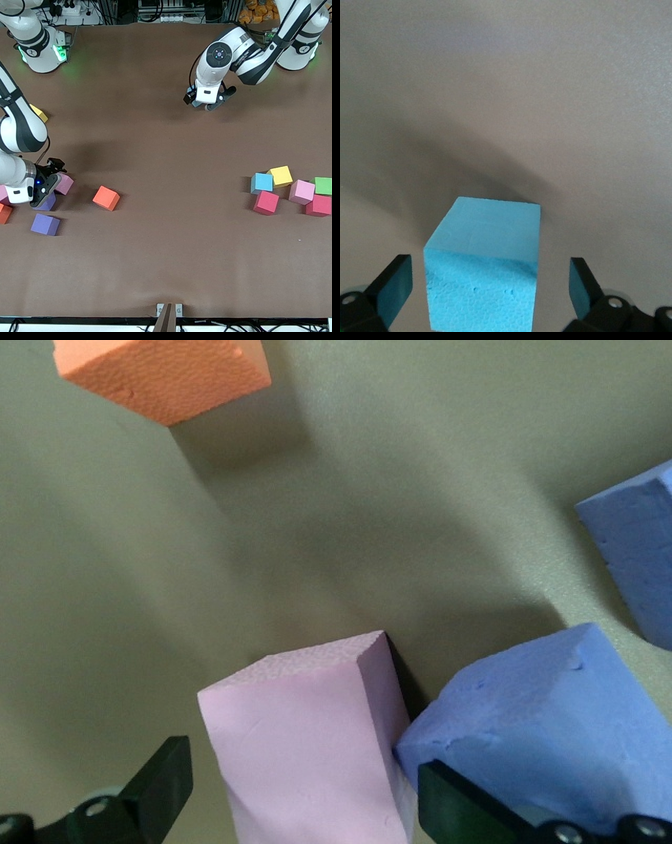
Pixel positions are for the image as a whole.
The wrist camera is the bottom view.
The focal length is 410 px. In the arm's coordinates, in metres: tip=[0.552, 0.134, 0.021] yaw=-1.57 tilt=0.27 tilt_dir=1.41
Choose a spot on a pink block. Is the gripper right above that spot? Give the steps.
Pink block: pixel (315, 749)
Spot straight below the gripper: (311, 742)
Offset right in the picture ≈ 0.012 m
Offset up in the picture ≈ 0.013 m
Picture right, in the arm's axes = (cos(yaw), sin(yaw)) = (cos(-1.57), sin(-1.57)) = (0.001, -1.000)
Picture up, in the arm's axes = (-sin(yaw), cos(yaw)) = (1.000, 0.001)
Move = offset right × picture right + offset up × picture up = 0.012 × (0.001, -1.000) + 0.013 × (1.000, 0.001) = (0.013, -0.012) m
New position = tip + move = (0.552, 0.134) + (0.013, -0.012) = (0.565, 0.122) m
Length of the move = √(0.013² + (-0.012)²) = 0.018 m
Lined up (within 0.02 m)? 0.018 < 0.02, so yes
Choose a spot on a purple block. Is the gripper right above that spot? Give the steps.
Purple block: pixel (525, 718)
Spot straight below the gripper: (311, 742)
Offset right in the picture ≈ 0.071 m
Offset up in the picture ≈ 0.032 m
Picture right, in the arm's axes = (cos(yaw), sin(yaw)) = (cos(-1.57), sin(-1.57)) = (0.001, -1.000)
Picture up, in the arm's axes = (-sin(yaw), cos(yaw)) = (1.000, 0.001)
Move = offset right × picture right + offset up × picture up = 0.071 × (0.001, -1.000) + 0.032 × (1.000, 0.001) = (0.032, -0.071) m
New position = tip + move = (0.552, 0.134) + (0.032, -0.071) = (0.584, 0.063) m
Length of the move = √(0.032² + (-0.071)²) = 0.078 m
Lined up (within 0.02 m)? 0.078 ≥ 0.02, so no
